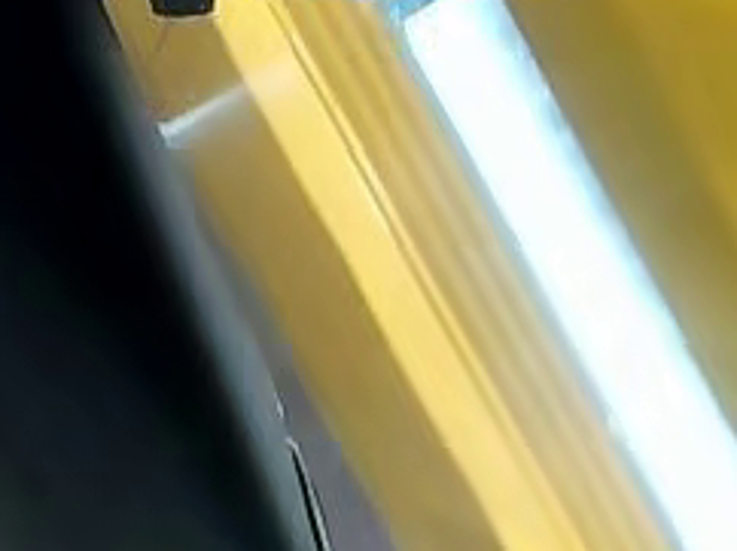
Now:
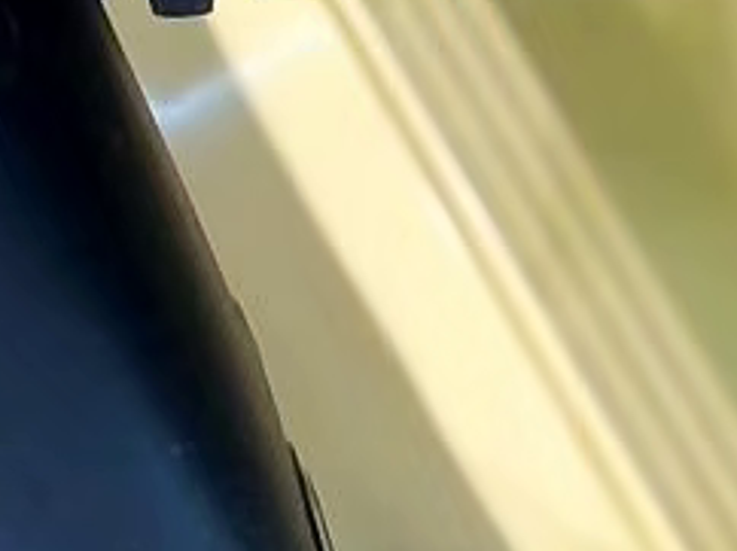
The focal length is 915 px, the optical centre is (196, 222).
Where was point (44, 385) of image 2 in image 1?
on the gripper
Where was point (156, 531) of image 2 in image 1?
on the gripper
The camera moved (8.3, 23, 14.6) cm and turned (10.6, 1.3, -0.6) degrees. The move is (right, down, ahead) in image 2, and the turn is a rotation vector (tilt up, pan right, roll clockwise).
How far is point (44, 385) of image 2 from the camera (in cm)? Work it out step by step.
Same point in image 1: it moves with the camera, so can't triangulate
Depth ≈ 6.8 cm
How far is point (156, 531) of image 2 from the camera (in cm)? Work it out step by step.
Same point in image 1: it moves with the camera, so can't triangulate
Depth ≈ 8.0 cm
